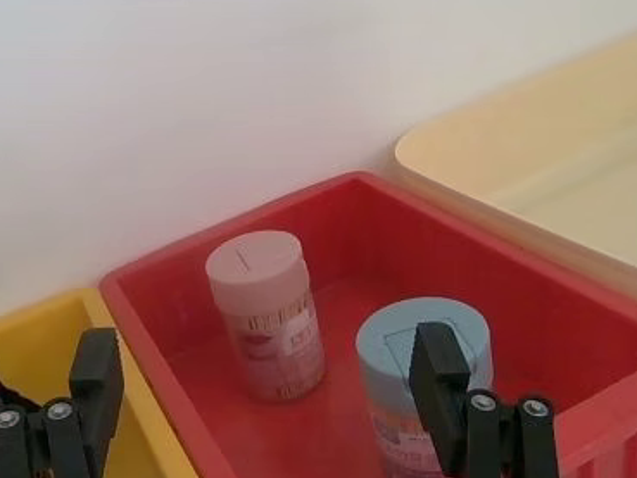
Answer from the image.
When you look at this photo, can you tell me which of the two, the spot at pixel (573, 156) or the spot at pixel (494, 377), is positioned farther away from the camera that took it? The spot at pixel (573, 156).
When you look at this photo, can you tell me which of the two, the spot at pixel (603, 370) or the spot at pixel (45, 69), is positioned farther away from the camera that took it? The spot at pixel (45, 69).
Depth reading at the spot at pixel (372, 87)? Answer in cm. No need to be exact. Around 46cm.
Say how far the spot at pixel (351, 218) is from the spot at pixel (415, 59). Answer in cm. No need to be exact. Around 12cm.
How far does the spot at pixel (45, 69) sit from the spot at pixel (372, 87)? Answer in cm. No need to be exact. Around 21cm.
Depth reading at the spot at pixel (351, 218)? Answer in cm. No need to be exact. Around 45cm.
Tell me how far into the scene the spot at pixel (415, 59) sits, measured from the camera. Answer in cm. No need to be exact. Around 47cm.
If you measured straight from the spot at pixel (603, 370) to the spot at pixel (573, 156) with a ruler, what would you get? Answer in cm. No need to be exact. Around 31cm.
